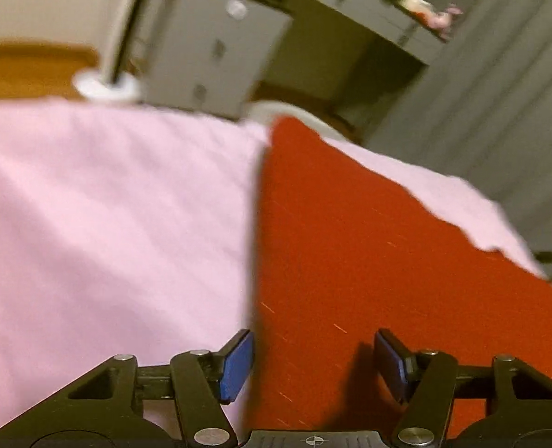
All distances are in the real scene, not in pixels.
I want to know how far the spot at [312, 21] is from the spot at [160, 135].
about 4.9 ft
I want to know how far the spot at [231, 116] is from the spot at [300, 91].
about 2.1 ft
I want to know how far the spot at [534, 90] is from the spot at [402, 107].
about 2.1 ft
